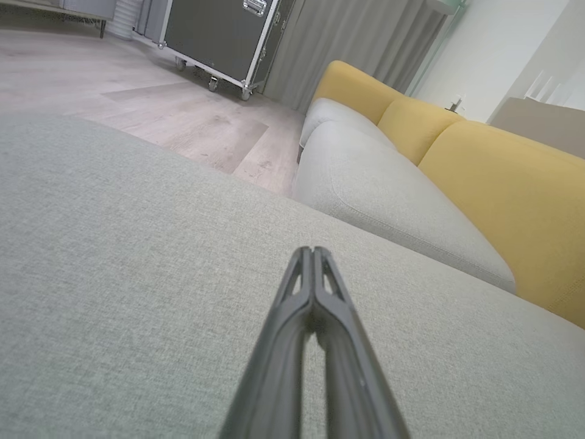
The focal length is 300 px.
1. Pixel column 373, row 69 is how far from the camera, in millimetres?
Maybe 3313 millimetres.
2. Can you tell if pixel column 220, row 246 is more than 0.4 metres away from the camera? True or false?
false
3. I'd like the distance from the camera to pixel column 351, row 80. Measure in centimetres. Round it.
Somewhere near 259 centimetres.
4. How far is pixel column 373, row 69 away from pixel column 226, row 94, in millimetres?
Approximately 1746 millimetres.
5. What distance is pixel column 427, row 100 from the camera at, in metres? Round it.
It's roughly 2.70 metres from the lens.
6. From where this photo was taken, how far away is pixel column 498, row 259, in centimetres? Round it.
Around 74 centimetres.
